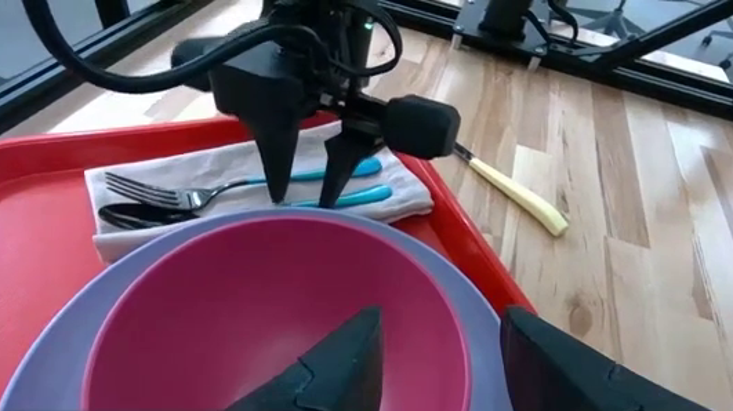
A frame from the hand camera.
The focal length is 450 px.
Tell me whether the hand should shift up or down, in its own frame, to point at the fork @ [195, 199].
down
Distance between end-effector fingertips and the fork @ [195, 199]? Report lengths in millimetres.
around 285 millimetres
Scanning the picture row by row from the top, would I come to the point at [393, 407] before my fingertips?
no
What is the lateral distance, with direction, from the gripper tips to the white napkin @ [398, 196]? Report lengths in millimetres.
18 millimetres left
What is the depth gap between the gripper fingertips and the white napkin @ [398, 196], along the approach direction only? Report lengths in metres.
around 0.263 metres
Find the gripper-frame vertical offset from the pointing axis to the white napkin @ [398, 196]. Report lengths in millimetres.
26 millimetres down
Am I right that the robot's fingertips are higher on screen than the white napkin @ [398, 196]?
no
